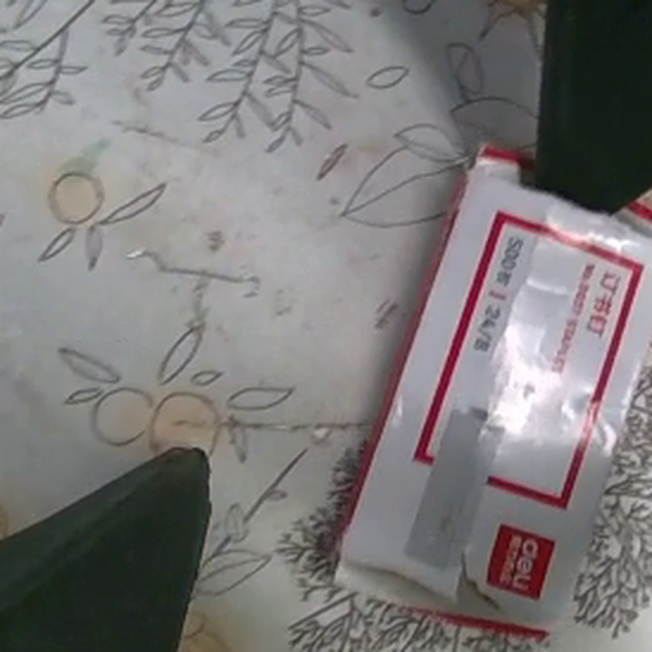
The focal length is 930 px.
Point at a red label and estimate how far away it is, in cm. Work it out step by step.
Position in the image: (519, 558)
Endpoints: (510, 592), (530, 533)
Apparent size = sqrt((530 - 510)^2 + (592 - 533)^2) = 62 px
True size: about 1.0 cm
Depth = focal length * true size / apparent size = 930 * 1.0 / 62 = 15.0 cm
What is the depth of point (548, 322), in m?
0.153
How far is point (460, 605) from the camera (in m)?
0.152
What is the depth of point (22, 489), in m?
0.145
